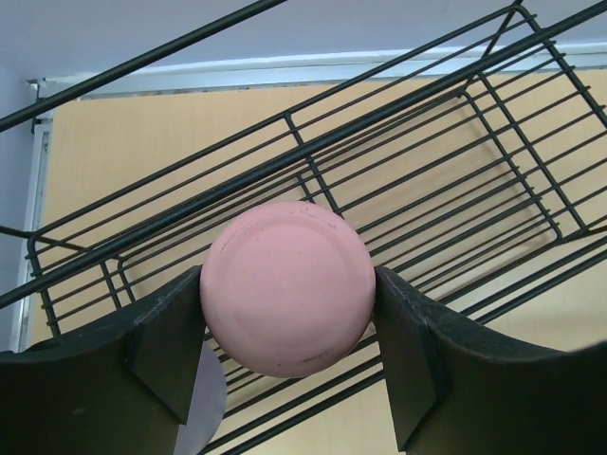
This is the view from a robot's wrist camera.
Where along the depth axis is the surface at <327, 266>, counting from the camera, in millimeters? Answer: 128
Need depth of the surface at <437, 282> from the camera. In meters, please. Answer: 0.383
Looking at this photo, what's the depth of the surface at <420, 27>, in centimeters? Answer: 41.5
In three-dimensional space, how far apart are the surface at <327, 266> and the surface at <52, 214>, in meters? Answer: 0.421
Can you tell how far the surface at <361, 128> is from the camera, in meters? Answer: 0.164
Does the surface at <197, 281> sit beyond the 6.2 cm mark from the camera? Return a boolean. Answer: True
